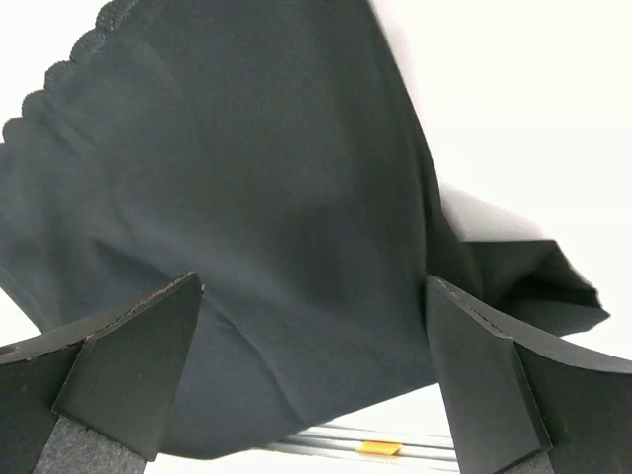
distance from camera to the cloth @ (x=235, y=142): 20 cm
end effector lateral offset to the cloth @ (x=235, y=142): 4 cm to the left
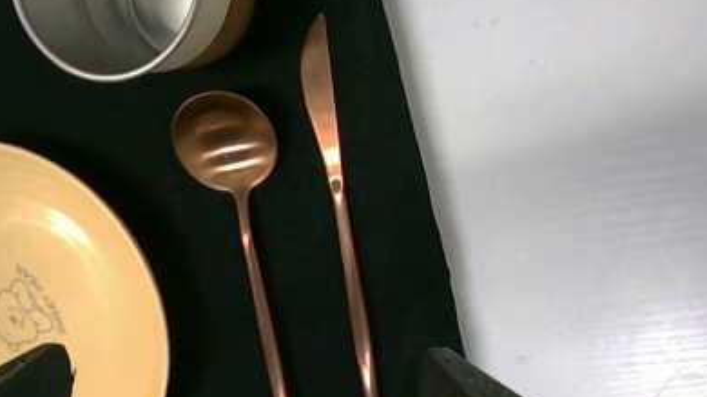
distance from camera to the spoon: 33 cm
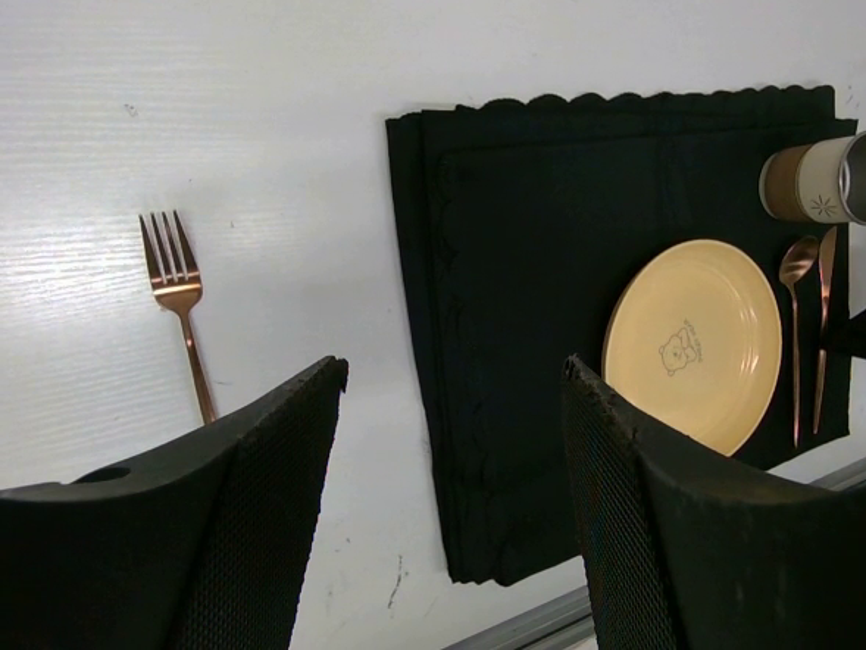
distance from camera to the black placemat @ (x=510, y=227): 43 cm
